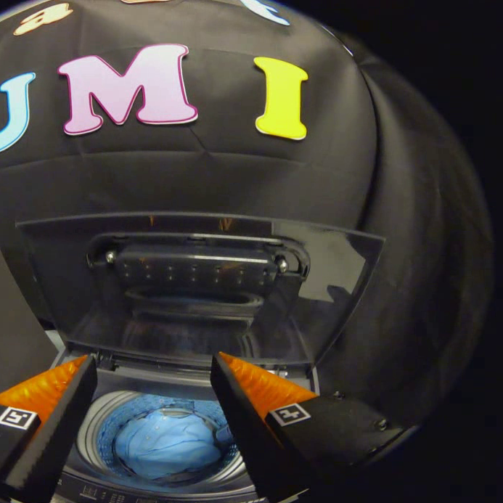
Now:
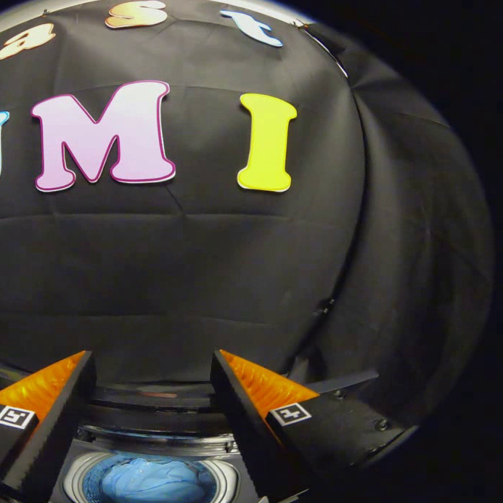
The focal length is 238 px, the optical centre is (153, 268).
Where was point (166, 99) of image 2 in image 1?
[186, 58]
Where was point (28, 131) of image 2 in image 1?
[55, 86]
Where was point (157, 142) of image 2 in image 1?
[180, 91]
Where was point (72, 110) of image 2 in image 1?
[98, 67]
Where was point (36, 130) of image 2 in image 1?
[63, 84]
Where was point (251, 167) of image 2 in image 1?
[268, 115]
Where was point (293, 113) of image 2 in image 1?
[304, 76]
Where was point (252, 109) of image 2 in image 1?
[266, 69]
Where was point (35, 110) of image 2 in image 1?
[61, 69]
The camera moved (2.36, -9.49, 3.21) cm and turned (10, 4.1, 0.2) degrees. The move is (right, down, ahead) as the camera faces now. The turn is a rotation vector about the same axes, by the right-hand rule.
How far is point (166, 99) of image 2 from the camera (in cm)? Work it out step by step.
In image 1: (186, 58)
Lens distortion: too large to triangulate
Estimated depth ~ 44.5 cm
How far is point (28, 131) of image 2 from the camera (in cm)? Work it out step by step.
In image 1: (55, 86)
Lens distortion: too large to triangulate
Estimated depth ~ 47.3 cm
